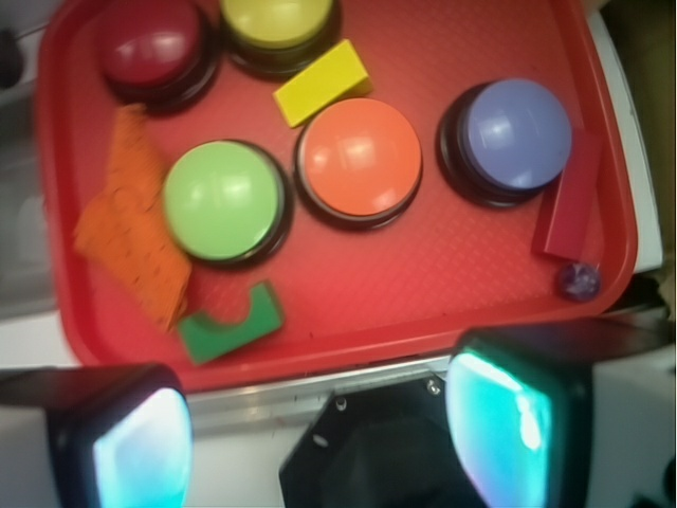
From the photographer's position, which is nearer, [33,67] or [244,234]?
[244,234]

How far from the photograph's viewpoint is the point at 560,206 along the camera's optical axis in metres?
0.230

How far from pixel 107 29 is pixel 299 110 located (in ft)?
0.443

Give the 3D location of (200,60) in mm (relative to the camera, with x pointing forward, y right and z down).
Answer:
(220, -79, -129)

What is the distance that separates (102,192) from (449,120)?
0.244 m

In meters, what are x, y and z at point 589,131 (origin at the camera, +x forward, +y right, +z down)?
(0.244, 0.200, -0.095)

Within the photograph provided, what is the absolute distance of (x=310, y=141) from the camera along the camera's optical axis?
0.207 m

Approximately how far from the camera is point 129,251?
0.704 feet

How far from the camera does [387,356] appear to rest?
22.8 centimetres

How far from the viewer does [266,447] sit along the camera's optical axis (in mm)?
235

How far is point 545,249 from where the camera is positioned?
9.11 inches

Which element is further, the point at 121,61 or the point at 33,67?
the point at 33,67

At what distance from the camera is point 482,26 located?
0.247 metres

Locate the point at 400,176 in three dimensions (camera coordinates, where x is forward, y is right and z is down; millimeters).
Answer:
(207, 47, -49)

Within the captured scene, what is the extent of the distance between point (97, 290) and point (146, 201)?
90mm

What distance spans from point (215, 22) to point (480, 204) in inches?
8.85

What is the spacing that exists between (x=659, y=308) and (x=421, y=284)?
0.662 ft

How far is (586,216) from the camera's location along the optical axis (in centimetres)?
23.1

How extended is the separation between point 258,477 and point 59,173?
252 millimetres

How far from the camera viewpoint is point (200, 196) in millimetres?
202
